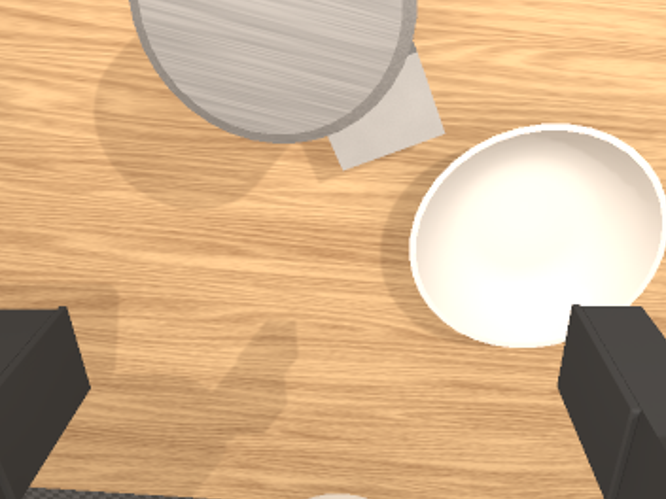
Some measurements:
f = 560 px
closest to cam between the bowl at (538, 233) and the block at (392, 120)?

Closer: the block

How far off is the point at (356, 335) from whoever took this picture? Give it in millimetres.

That's 326 mm.

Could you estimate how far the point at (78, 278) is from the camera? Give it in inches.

Around 12.5 in.

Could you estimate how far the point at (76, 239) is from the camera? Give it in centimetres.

Looks like 30.6 cm.

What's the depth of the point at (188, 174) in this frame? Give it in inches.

11.1 in.

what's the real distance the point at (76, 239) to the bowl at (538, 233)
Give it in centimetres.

It comes to 24.2 cm.

